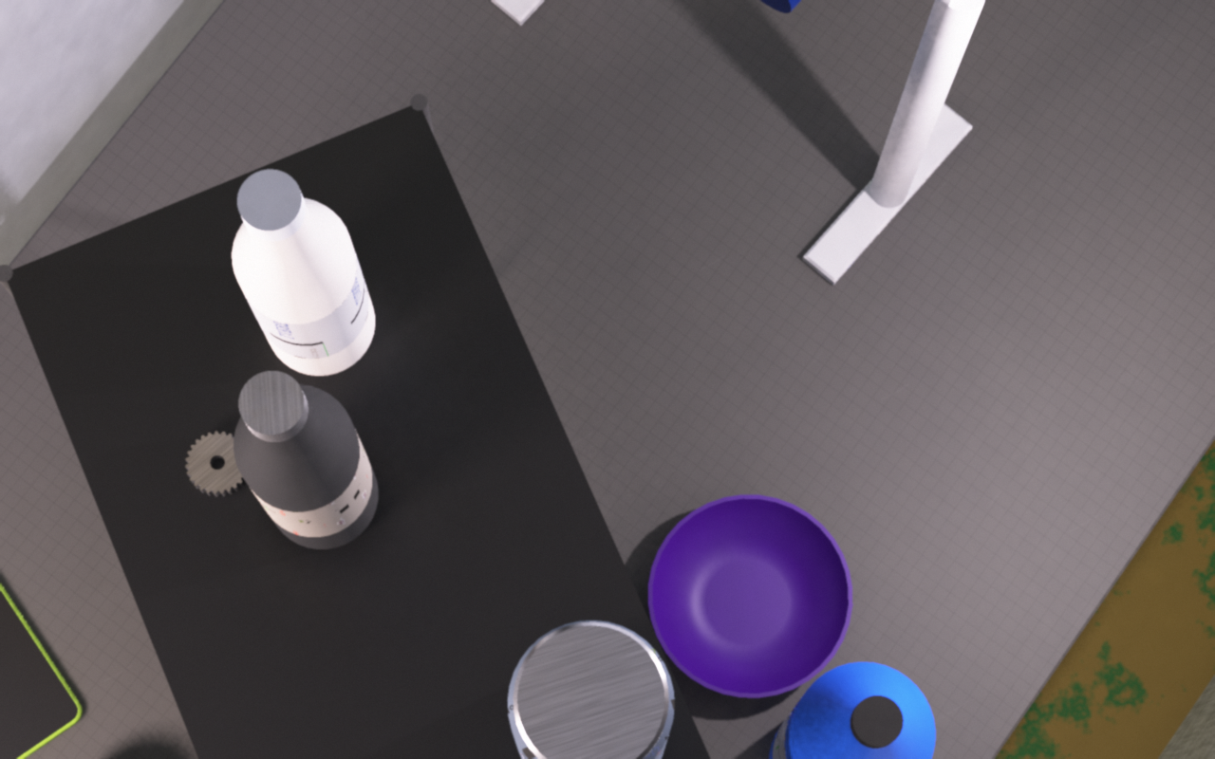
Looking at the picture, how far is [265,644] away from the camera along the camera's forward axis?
4.556 feet

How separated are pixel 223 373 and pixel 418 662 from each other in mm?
193

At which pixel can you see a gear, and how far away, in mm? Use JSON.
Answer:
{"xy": [204, 465], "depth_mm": 1402}

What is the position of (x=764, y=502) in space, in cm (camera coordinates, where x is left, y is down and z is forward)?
(-11.1, 8.7, 183.8)

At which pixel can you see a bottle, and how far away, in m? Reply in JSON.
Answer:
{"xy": [301, 276], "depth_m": 1.264}

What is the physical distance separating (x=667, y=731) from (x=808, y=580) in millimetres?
615

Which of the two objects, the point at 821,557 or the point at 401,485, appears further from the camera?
the point at 821,557

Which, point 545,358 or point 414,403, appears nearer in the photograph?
point 414,403

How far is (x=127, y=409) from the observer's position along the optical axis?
4.650 feet

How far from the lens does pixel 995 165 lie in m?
1.93

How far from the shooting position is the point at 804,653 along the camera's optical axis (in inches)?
72.12

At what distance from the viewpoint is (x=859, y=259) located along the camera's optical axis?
1914 millimetres

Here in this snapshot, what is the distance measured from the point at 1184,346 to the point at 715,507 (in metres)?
0.37

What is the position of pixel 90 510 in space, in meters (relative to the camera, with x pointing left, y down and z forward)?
(0.373, 0.095, 1.869)

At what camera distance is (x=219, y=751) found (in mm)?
1376

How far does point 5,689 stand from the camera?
72.09 inches

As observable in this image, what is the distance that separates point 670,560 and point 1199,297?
440mm

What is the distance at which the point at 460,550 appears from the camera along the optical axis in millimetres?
1401
